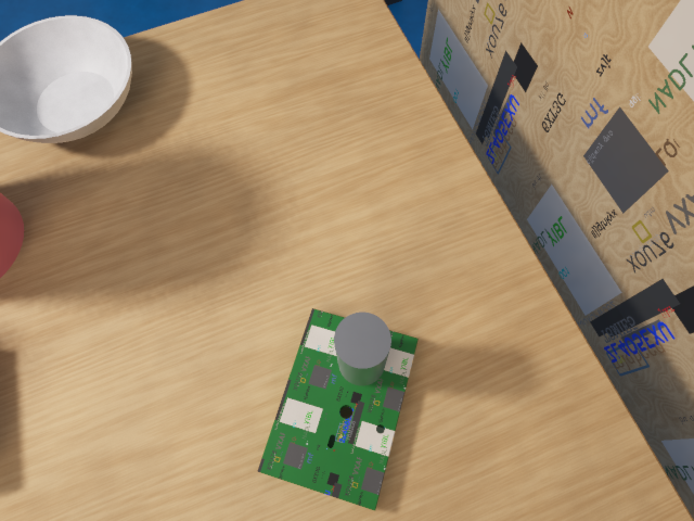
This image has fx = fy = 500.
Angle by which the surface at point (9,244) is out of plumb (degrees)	3
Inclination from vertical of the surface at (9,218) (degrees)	3
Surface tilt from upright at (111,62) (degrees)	45
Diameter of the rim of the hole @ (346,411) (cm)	0.9
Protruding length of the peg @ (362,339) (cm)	6.9
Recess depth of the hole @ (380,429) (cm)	0.5
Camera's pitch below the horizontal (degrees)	68
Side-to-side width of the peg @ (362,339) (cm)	3.3
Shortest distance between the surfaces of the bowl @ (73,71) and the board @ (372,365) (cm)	23.0
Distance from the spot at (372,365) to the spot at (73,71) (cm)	39.8
